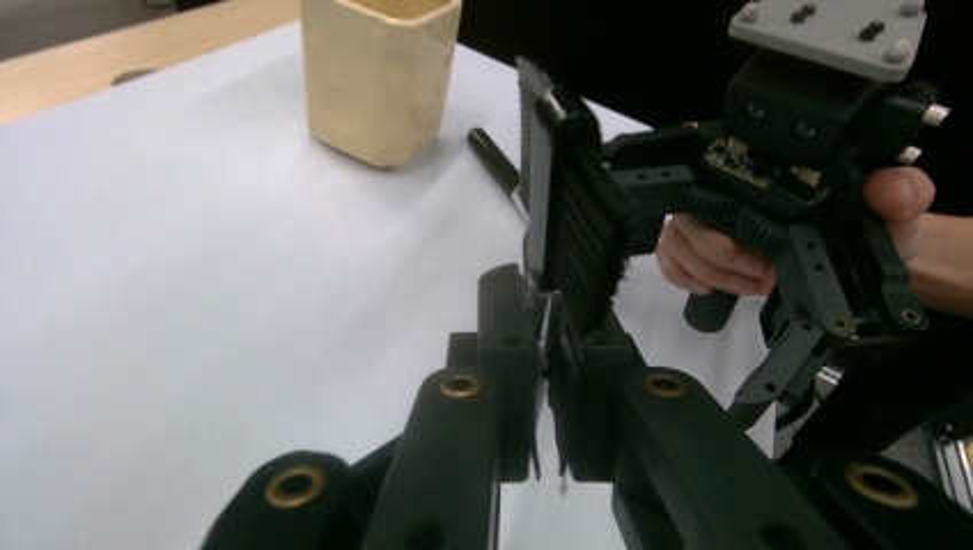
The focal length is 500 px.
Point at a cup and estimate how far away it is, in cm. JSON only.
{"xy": [379, 42], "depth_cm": 28.4}
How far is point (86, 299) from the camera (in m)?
0.242
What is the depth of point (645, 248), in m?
0.235
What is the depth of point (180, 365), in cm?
23.1
